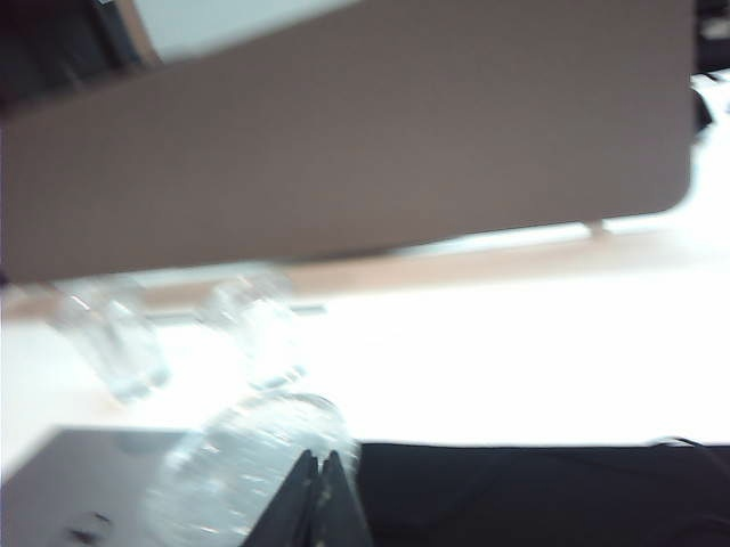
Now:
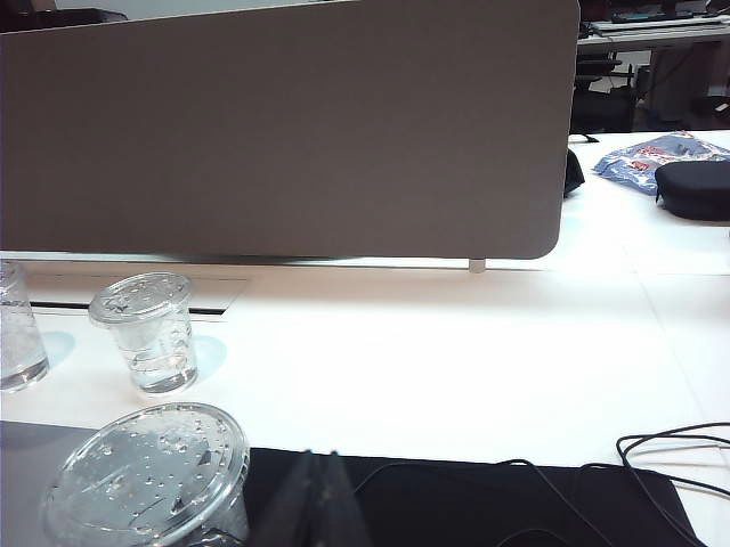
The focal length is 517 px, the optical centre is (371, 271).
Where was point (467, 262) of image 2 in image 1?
[585, 232]
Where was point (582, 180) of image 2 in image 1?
[709, 120]
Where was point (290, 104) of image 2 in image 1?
[369, 83]
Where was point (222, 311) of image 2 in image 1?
[323, 305]
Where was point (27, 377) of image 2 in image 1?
[152, 385]
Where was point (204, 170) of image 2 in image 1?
[293, 167]
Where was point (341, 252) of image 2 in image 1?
[440, 233]
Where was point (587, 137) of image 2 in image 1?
[710, 75]
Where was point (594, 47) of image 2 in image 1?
out of view
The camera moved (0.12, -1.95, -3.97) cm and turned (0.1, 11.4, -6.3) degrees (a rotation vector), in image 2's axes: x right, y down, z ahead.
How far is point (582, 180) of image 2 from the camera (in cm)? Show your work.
Same point in image 1: (709, 120)
Lens distortion: small
Corrected for the turn = (709, 120) rotated by (-0.1, -11.4, 6.3) degrees = (590, 165)
Disparity in y = 165 − 180 = -15 px
Pixels from centre = 165 − 271 = -106 px
Depth = (focal length × move down − pixels from centre × move ahead) ÷ disparity = (517 × (-1.95) − (-106) × (-3.97)) ÷ (-15) = (-1008.15 − 420.82) ÷ (-15) = -1428.97 ÷ (-15) = 95.3 cm
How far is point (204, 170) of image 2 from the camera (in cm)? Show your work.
Same point in image 1: (293, 167)
Lens distortion: small
Corrected for the turn = (293, 167) rotated by (-0.1, -11.4, 6.3) degrees = (196, 149)
Disparity in y = 149 − 170 = -21 px
Pixels from centre = 149 − 271 = -122 px
Depth = (focal length × move down − pixels from centre × move ahead) ÷ disparity = (517 × (-1.95) − (-122) × (-3.97)) ÷ (-21) = (-1008.15 − 484.34) ÷ (-21) = -1492.49 ÷ (-21) = 71.1 cm
